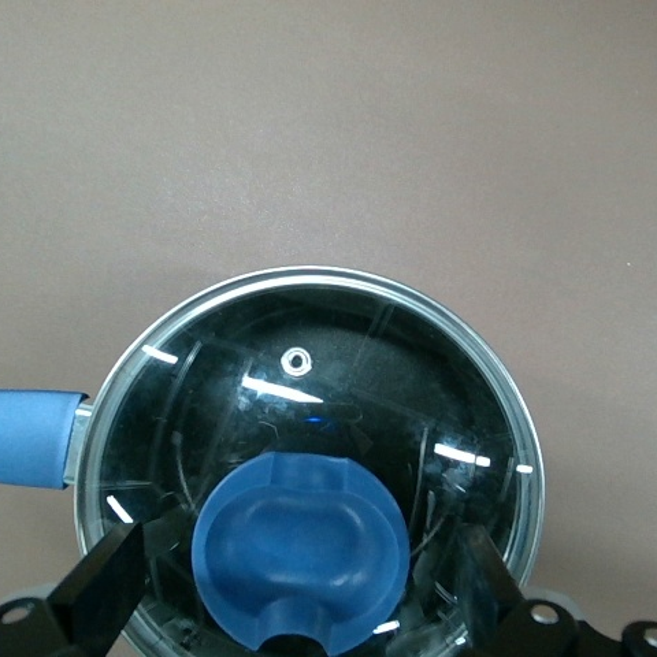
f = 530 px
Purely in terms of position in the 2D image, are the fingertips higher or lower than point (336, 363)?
The fingertips are lower in the 2D image.
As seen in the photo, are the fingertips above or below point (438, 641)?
In the photo, the fingertips are above point (438, 641).
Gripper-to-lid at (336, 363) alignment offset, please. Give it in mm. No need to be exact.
I'd say 10 millimeters right and 50 millimeters up.
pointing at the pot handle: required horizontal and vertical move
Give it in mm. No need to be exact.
Slide 120 millimeters left and 19 millimeters up.
